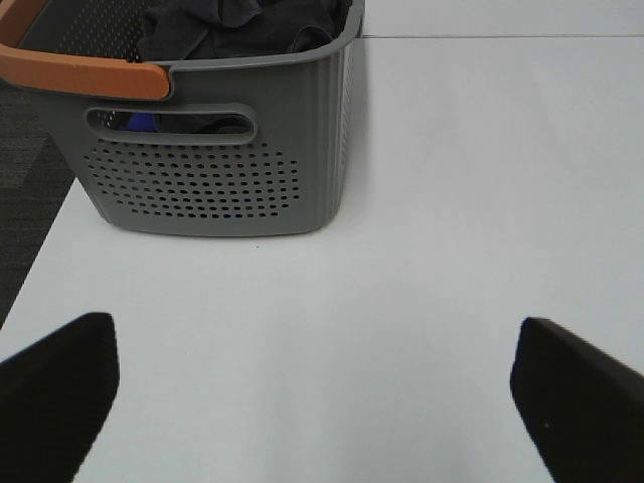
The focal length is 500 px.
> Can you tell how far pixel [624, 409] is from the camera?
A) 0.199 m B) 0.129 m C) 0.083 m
C
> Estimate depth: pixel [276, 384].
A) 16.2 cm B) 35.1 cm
B
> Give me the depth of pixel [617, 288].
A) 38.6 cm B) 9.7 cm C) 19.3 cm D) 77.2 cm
A
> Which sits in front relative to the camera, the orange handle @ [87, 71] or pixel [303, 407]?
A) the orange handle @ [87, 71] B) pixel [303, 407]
A
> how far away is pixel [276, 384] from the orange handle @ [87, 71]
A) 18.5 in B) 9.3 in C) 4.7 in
B
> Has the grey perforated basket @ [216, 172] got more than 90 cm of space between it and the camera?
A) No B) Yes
A
